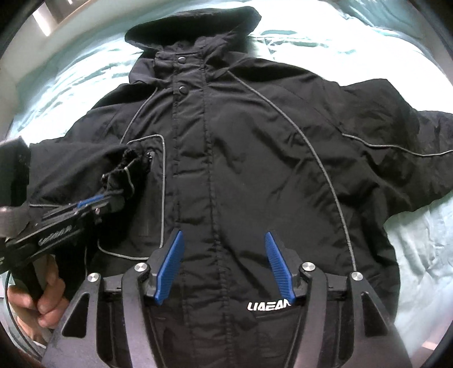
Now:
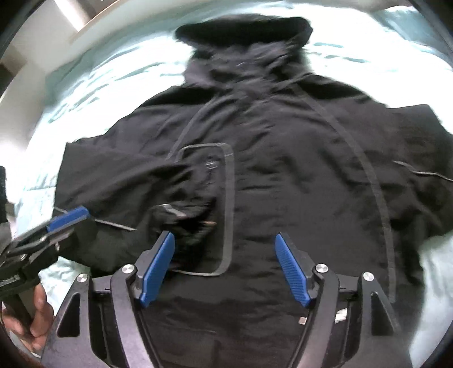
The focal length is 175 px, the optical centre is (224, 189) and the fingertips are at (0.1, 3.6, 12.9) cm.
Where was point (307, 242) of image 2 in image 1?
[245, 223]
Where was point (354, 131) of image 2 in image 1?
[295, 109]
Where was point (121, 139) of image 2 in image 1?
[78, 139]
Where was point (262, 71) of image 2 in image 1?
[201, 62]
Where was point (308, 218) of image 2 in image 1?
[242, 198]
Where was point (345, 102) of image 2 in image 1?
[287, 82]
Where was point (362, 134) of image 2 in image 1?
[304, 111]
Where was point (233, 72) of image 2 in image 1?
[173, 66]
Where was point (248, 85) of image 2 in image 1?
[186, 76]
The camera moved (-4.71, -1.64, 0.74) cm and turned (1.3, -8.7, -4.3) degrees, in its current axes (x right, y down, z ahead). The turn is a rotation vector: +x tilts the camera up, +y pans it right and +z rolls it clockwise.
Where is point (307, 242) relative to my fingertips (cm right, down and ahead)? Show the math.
In image 1: (245, 223)
Lens distortion: too large to triangulate
Depth by eye ≈ 17.0 cm
Right of the camera ≈ 9.1 cm
Down from the camera ≈ 5.9 cm
From the fingertips = (right, down, depth) − fingertips = (9.1, 5.9, 17.0) − (0.1, 3.6, 12.9) = (9.0, 2.3, 4.1) cm
Is that point where the fingertips would close? no
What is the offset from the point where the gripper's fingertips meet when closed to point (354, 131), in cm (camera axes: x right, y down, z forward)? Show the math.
In image 1: (295, 109)
Lens distortion: too large to triangulate
Depth by eye ≈ 18.6 cm
Right of the camera ≈ 18.2 cm
Down from the camera ≈ -8.1 cm
From the fingertips = (right, down, depth) − fingertips = (18.2, -8.1, 18.6) − (0.1, 3.6, 12.9) = (18.1, -11.7, 5.7) cm
Is that point where the fingertips would close? no
